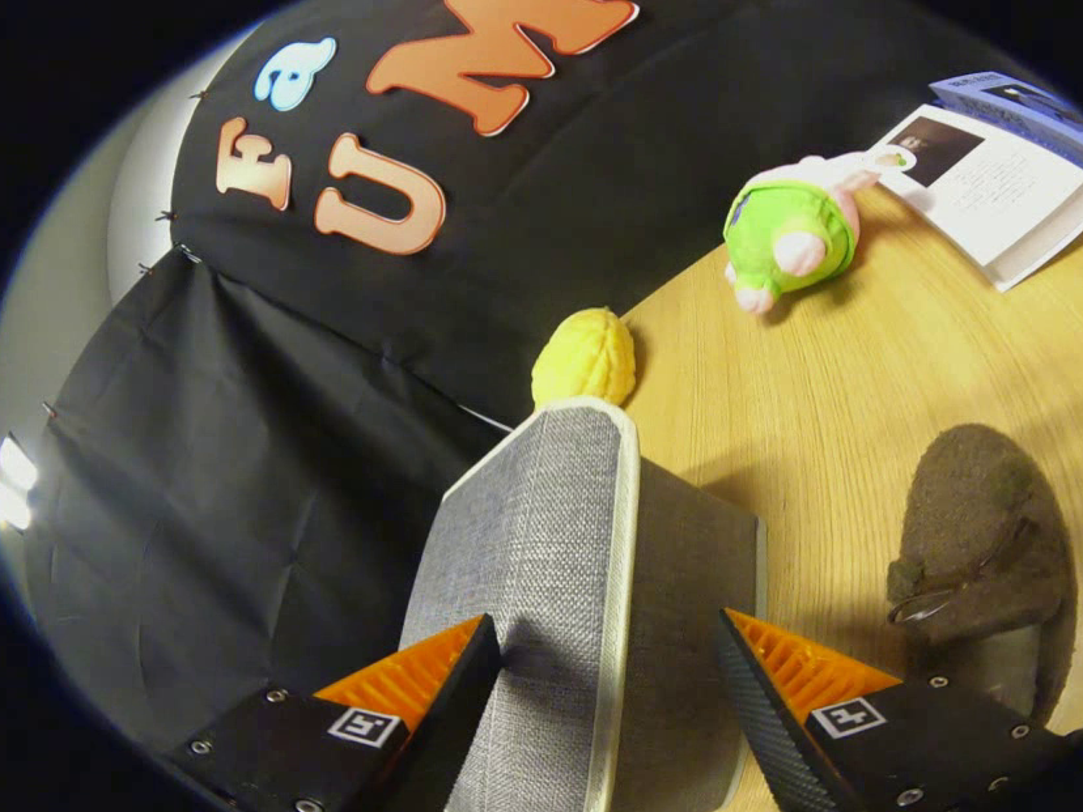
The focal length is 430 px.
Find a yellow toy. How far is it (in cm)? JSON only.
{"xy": [585, 358], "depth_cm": 49.7}
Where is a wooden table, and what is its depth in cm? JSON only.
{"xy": [802, 400], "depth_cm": 31.5}
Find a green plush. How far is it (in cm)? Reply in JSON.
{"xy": [791, 233], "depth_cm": 26.0}
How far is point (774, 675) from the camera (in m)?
0.096
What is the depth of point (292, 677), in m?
0.638
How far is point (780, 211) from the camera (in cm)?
26.5
